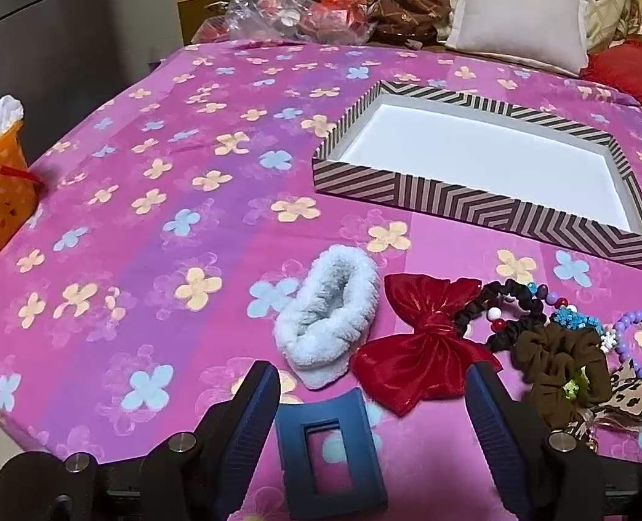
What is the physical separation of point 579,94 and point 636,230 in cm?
38.7

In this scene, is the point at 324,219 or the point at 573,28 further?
the point at 573,28

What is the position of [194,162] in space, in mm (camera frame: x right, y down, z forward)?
(-153, -116, 424)

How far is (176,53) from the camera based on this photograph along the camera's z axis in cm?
74.8

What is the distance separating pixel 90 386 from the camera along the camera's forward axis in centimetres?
22.9

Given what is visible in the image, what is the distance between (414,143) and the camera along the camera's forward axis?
41.1cm

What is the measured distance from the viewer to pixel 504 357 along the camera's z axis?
22.0 cm

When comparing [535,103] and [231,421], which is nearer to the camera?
[231,421]

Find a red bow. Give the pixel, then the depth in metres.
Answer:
(424, 349), 0.215 metres

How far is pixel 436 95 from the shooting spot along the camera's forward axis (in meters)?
0.450

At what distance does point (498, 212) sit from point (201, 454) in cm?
28.9

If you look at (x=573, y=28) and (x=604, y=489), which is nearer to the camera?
(x=604, y=489)

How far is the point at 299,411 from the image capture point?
0.615 feet

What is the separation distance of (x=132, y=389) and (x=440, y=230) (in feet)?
0.888

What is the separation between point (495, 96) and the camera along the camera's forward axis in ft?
1.604

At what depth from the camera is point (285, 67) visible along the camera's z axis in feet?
2.166

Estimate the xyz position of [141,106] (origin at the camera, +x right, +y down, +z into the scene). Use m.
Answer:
(-0.331, -0.275, 0.591)

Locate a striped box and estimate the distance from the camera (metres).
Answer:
(485, 211), 0.293 metres

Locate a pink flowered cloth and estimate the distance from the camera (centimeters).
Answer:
(157, 202), 37.4 centimeters

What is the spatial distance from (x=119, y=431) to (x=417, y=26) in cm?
102.4

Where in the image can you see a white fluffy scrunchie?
(329,312)
